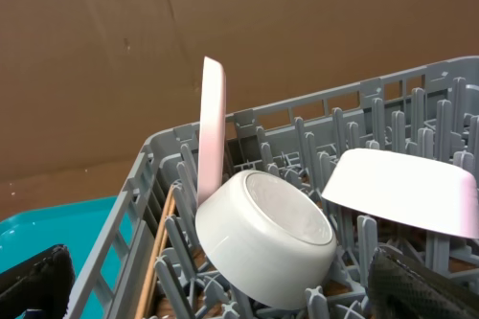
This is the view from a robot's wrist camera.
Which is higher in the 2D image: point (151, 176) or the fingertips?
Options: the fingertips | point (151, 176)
point (151, 176)
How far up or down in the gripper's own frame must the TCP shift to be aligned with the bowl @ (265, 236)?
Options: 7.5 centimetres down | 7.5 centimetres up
7.5 centimetres down
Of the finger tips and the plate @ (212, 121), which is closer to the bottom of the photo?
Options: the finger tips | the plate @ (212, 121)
the finger tips
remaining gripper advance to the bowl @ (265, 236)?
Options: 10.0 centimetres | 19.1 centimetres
10.0 centimetres
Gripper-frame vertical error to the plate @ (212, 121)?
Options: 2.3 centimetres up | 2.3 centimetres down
2.3 centimetres down
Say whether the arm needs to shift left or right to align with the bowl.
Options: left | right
right
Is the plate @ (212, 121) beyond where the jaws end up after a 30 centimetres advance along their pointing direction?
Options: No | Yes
No
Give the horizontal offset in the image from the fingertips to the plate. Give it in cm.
0.8 centimetres to the left
